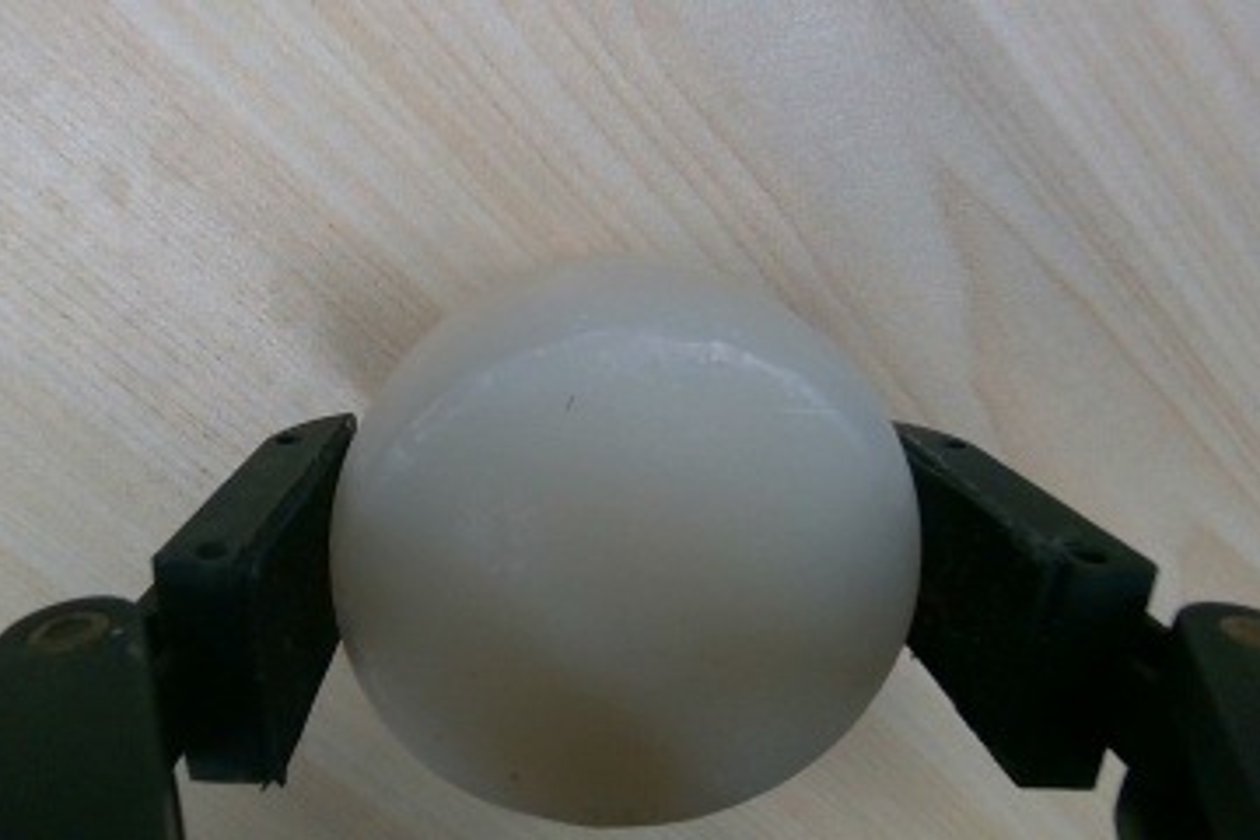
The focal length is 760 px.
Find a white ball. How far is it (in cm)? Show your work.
Position in the image: (624, 540)
Endpoints: (345, 477), (909, 618)
Size in the image = sqrt((909 - 345)^2 + (618 - 477)^2) = 581 px
Physical size: about 6.3 cm
Distance = focal length * physical size / size in the image = 760 * 6.3 / 581 = 8.2 cm
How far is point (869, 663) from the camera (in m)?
0.082
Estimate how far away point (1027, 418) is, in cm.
13.1
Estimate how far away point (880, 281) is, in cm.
12.2
